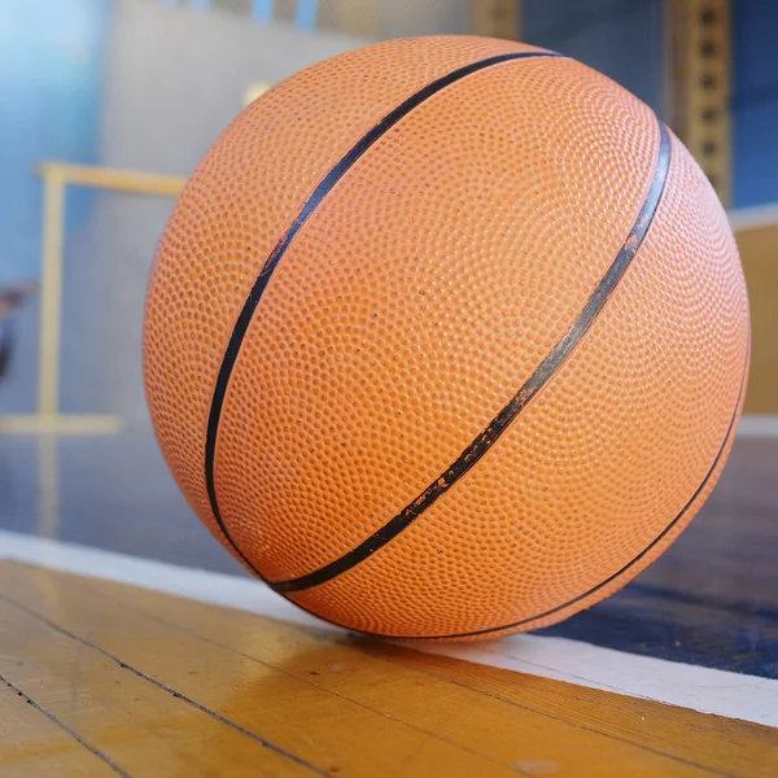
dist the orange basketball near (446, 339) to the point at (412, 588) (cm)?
10.6 centimeters

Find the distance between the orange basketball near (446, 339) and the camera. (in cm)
60.5 centimeters

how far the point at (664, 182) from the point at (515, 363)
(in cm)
11.3 centimeters

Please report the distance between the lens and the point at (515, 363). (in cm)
60.8 centimeters

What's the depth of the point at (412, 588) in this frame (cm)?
64.1 centimeters

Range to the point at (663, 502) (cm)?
65.3 centimeters

